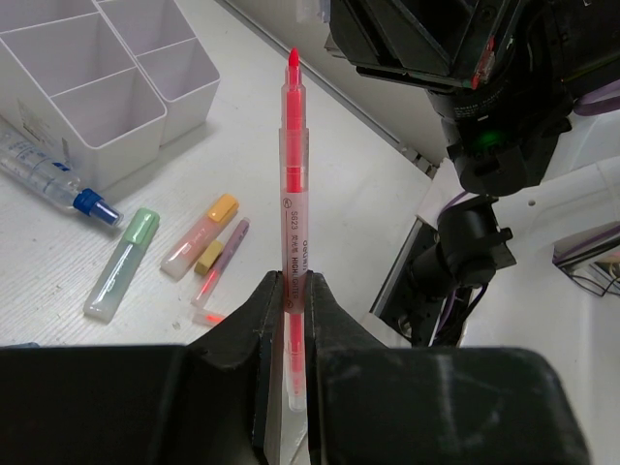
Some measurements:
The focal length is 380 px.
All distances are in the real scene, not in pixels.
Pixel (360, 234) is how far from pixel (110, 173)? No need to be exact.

31 cm

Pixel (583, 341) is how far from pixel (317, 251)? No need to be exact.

49 cm

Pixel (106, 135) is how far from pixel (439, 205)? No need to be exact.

48 cm

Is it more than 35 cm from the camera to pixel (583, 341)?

Yes

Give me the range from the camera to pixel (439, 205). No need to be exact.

62 cm

